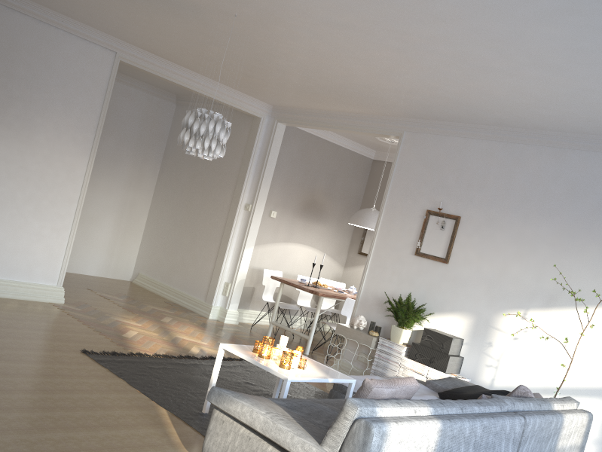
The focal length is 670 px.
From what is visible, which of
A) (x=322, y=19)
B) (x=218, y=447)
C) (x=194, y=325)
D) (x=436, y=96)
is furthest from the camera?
(x=194, y=325)

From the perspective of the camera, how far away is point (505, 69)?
4.43 meters

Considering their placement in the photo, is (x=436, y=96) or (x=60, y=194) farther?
(x=60, y=194)

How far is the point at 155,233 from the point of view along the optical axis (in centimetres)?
964

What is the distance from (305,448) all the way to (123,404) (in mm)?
1815

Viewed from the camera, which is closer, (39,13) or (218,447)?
(218,447)

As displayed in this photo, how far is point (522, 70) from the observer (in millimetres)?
4357

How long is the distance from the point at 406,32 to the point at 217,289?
499cm

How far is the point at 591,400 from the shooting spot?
5197mm

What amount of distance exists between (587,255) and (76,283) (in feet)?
19.8

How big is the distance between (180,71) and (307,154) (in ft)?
7.49

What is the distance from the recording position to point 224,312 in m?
8.43

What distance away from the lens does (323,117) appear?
25.6ft

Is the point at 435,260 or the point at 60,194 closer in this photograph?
the point at 435,260

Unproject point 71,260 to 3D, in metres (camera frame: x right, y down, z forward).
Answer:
(-3.13, 0.47, 9.17)

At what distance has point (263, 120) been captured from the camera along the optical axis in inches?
333

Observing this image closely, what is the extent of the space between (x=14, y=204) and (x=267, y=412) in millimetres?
4318

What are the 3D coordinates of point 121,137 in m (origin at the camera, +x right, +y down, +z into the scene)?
(-2.48, -1.22, 9.37)

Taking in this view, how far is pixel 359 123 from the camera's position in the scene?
7434mm

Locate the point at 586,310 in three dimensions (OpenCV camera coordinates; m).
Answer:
(2.21, 0.66, 5.11)

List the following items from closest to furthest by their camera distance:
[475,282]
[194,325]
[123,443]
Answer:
1. [123,443]
2. [475,282]
3. [194,325]

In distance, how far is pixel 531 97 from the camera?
492cm

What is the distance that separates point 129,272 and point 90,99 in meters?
3.54
